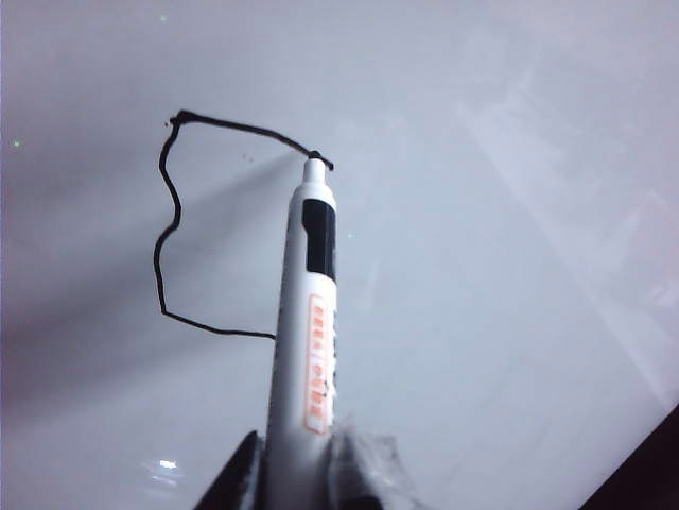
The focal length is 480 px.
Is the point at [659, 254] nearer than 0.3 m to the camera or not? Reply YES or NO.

YES

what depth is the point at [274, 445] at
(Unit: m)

0.091

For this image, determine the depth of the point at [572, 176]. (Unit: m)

0.181

